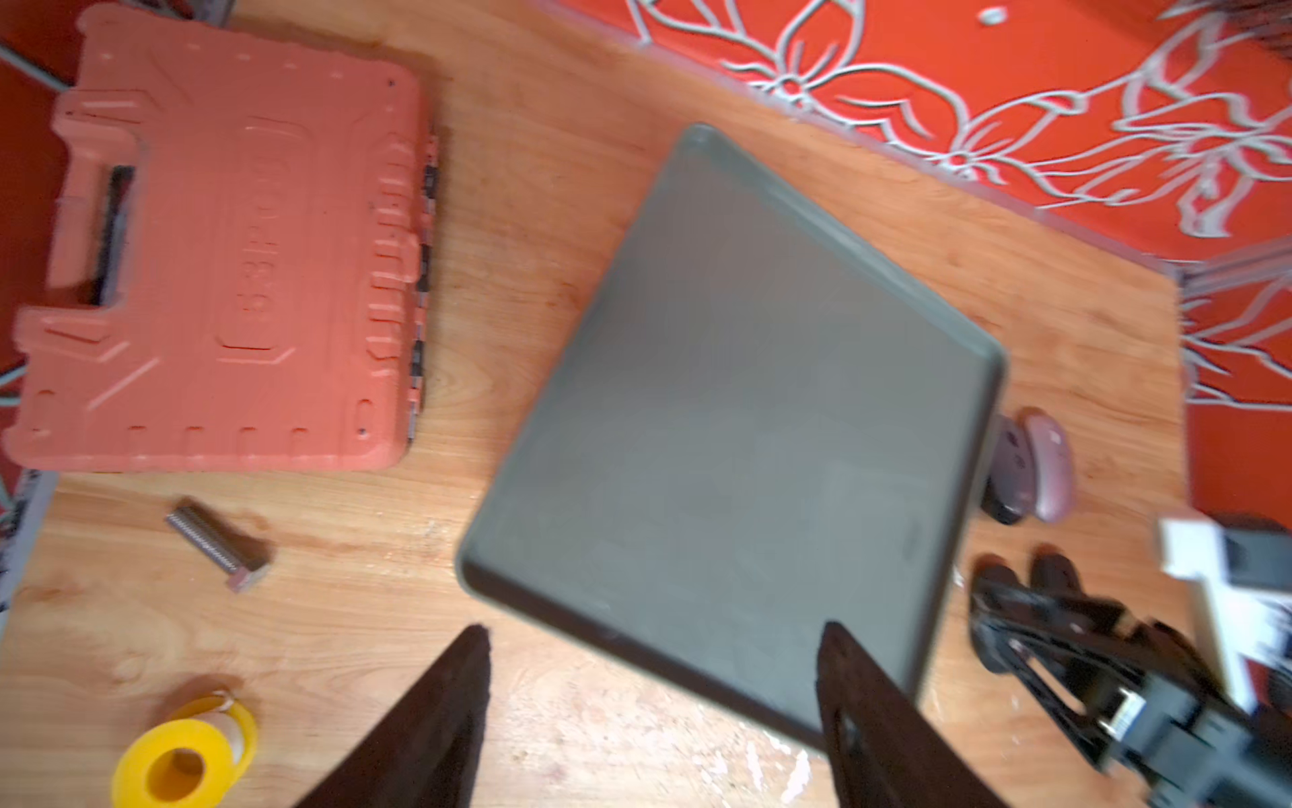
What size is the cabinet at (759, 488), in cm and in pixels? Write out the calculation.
Real span ≈ 20.6 cm
Opposite edges: (657, 678), (885, 257)
Span in the image = √((885 − 657)² + (678 − 257)²) = 479 px
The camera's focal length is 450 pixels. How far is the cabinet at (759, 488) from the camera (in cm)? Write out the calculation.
Distance from the camera = focal length × real span / span in the image = 450 × 20.6 / 479 = 19.4 cm
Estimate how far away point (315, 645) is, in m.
0.313
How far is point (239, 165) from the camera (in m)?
0.286
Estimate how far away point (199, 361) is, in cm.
26.9
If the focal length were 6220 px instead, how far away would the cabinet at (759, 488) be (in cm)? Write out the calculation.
Distance from the camera = focal length × real span / span in the image = 6220 × 20.6 / 479 = 267.5 cm
